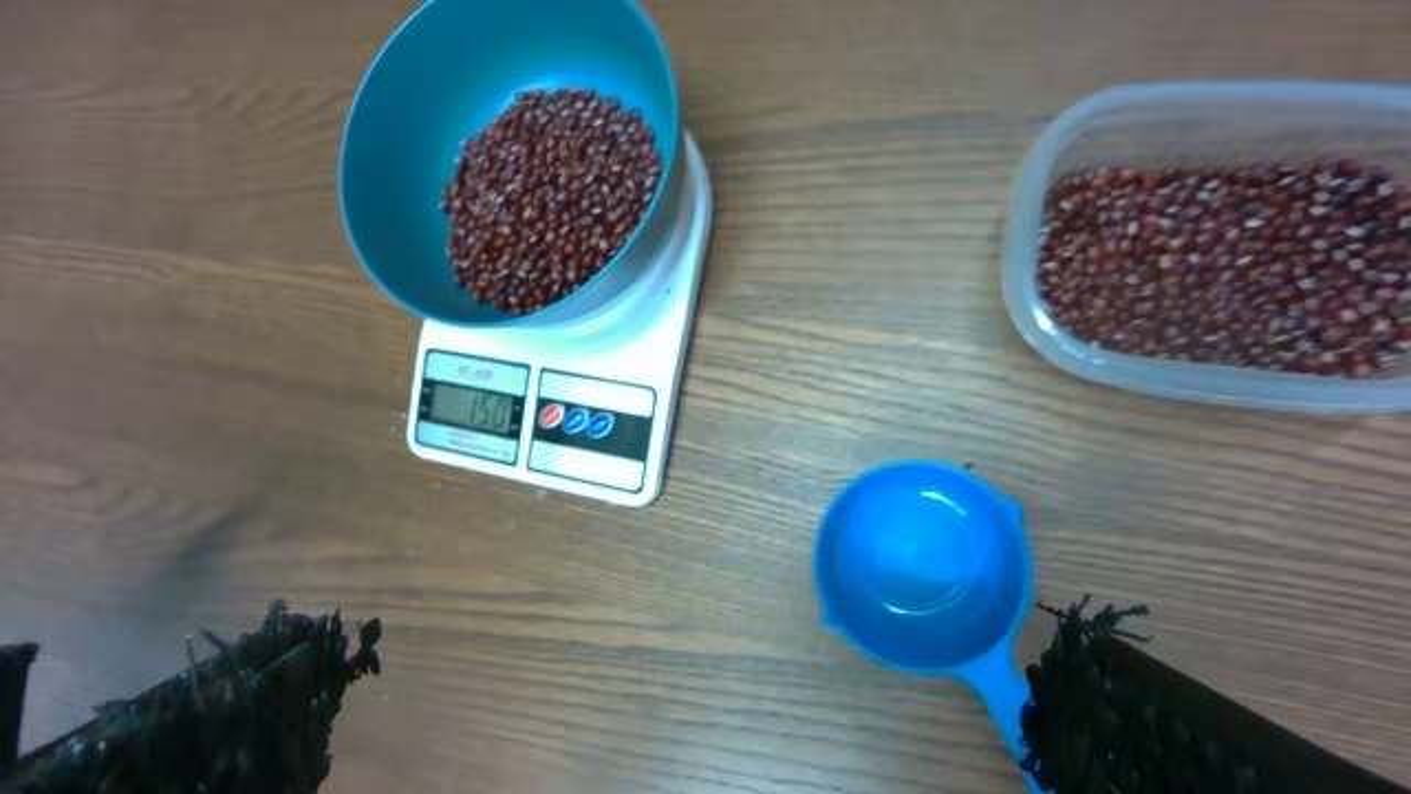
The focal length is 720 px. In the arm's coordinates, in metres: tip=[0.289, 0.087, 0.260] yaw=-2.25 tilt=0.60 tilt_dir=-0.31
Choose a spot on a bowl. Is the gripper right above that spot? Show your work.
Bowl: pixel (477, 51)
Spot straight below the gripper: (827, 537)
Offset right in the picture: about -0.166 m
Offset up in the picture: about 0.237 m
Picture right, in the arm's axes = (cos(yaw), sin(yaw)) = (cos(-2.25), sin(-2.25)) = (-0.628, -0.778)
Picture up, in the arm's axes = (-sin(yaw), cos(yaw)) = (0.778, -0.628)
Move = offset right * picture right + offset up * picture up = -0.166 * (-0.628, -0.778) + 0.237 * (0.778, -0.628) = (0.289, -0.020) m
Target = tip + move = (0.289, 0.087) + (0.289, -0.020) = (0.578, 0.067) m
Length of the move = sqrt(0.289^2 + (-0.020)^2) = 0.290 m
Lined up (within 0.02 m)? 0.290 >= 0.02, so no
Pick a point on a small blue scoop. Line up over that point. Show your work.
Small blue scoop: pixel (922, 565)
Spot straight below the gripper: (827, 537)
Offset right in the picture: about 0.041 m
Offset up in the picture: about -0.014 m
Picture right, in the arm's axes = (cos(yaw), sin(yaw)) = (cos(-2.25), sin(-2.25)) = (-0.628, -0.778)
Picture up, in the arm's axes = (-sin(yaw), cos(yaw)) = (0.778, -0.628)
Move = offset right * picture right + offset up * picture up = 0.041 * (-0.628, -0.778) + (-0.014) * (0.778, -0.628) = (-0.037, -0.023) m
Target = tip + move = (0.289, 0.087) + (-0.037, -0.023) = (0.252, 0.064) m
Length of the move = sqrt((-0.037)^2 + (-0.023)^2) = 0.044 m
Lined up already (within 0.02 m)? 0.044 >= 0.02, so no
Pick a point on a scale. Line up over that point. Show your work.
Scale: pixel (541, 411)
Spot straight below the gripper: (827, 537)
Offset right in the picture: about -0.153 m
Offset up in the picture: about 0.061 m
Picture right, in the arm's axes = (cos(yaw), sin(yaw)) = (cos(-2.25), sin(-2.25)) = (-0.628, -0.778)
Picture up, in the arm's axes = (-sin(yaw), cos(yaw)) = (0.778, -0.628)
Move = offset right * picture right + offset up * picture up = -0.153 * (-0.628, -0.778) + 0.061 * (0.778, -0.628) = (0.144, 0.081) m
Target = tip + move = (0.289, 0.087) + (0.144, 0.081) = (0.433, 0.168) m
Length of the move = sqrt(0.144^2 + 0.081^2) = 0.165 m
Lined up already (within 0.02 m)? 0.165 >= 0.02, so no
